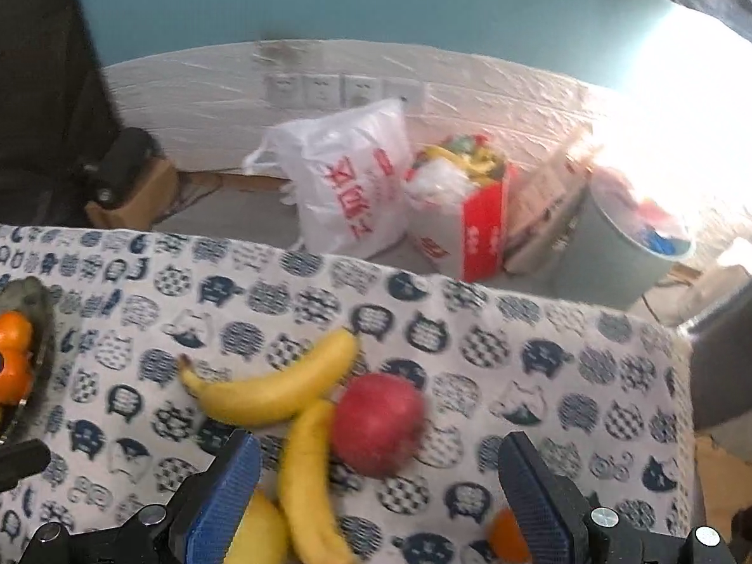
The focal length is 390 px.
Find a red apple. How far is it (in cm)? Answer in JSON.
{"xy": [380, 413], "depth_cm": 25.3}
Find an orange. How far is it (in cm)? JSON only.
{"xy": [507, 542], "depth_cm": 23.8}
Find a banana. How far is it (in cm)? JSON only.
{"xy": [271, 398], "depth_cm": 29.0}
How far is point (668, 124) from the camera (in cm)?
53.3
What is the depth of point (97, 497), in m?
0.253
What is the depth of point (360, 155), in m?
0.681
